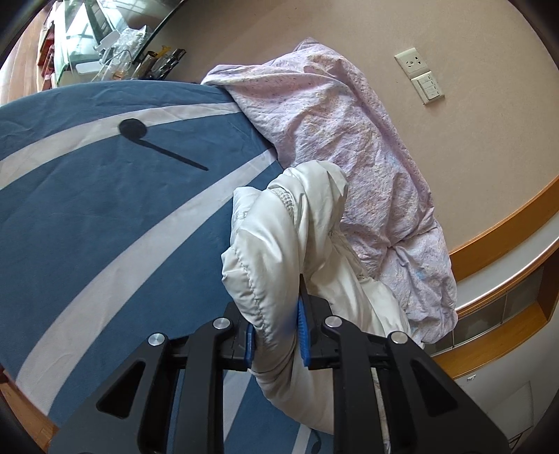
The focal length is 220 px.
### Tell me if the puffy white quilted jacket seen at column 280, row 244 is nearer to the camera than 4 cm. Return a boolean.
False

### How far would I have to move to get from the puffy white quilted jacket seen at column 280, row 244 to the crumpled lilac duvet seen at column 349, row 140 in a straight line (centimetres)?
About 40.2 cm

### How far off is the crumpled lilac duvet seen at column 349, row 140 from whoever took this picture (centimetres)?
About 41.8 cm

### From where this photo was taken, how far away is the surface at column 438, row 124 (centimetres)?
About 45.3 cm

